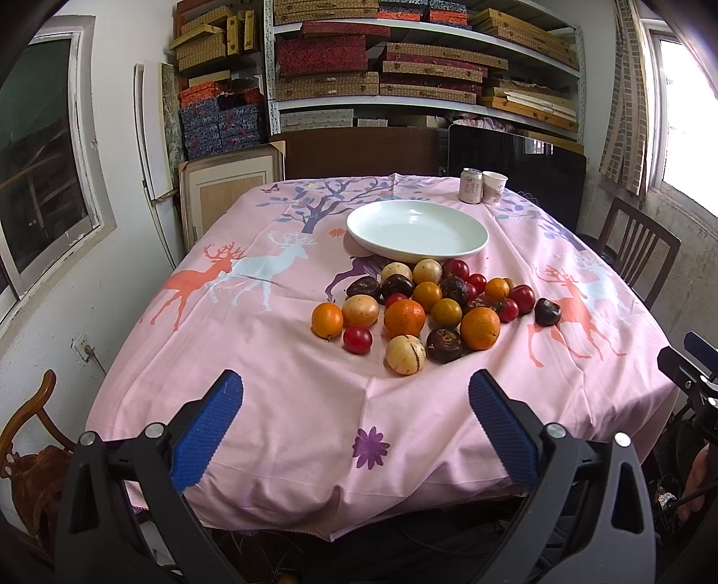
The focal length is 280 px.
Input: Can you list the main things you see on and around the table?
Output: Fruit, plate, can, cup, tablecloth, chairs, shelves, boxes
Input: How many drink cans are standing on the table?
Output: There is one drink can on the table.
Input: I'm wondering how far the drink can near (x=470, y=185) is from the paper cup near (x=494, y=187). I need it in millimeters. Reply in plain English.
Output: Roughly 71 mm in a straight line.
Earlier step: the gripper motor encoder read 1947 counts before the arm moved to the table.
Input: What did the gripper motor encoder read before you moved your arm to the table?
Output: 1947 counts
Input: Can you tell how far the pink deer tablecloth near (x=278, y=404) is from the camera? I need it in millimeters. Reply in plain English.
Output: Its depth is about 237 mm.
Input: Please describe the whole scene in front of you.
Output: A table covered with a patterned pink cloth stands in a room with windows on both sides. A pile of mixed round fruit sits near a pale dish, with a can and a cup farther back. Behind the table, shelves are stacked with boxes and cases.
